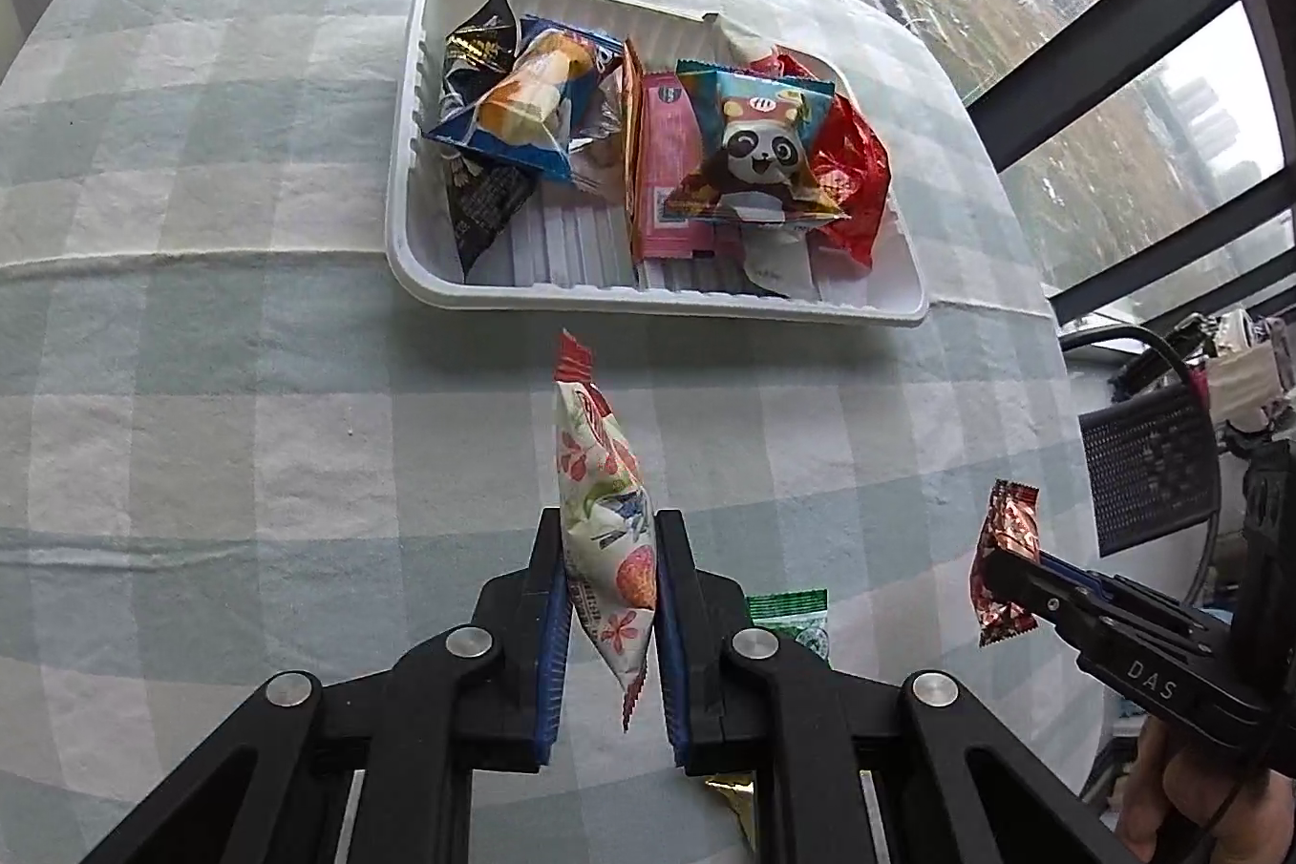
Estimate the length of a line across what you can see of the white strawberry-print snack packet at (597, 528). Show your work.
Physical size ≈ 1.6 cm
Edge pixels: (562, 532), (652, 524)
Apparent size = √((652 − 562)² + (532 − 524)²) = 90 px
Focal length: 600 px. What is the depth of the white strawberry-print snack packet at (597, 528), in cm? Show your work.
Depth = focal length × physical size / apparent size = 600 × 1.6 / 90 = 10.7 cm
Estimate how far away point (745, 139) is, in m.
0.228
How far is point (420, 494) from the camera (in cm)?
20.7
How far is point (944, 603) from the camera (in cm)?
28.3
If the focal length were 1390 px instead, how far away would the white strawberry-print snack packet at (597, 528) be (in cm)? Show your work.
Depth = focal length × physical size / apparent size = 1390 × 1.6 / 90 = 24.7 cm
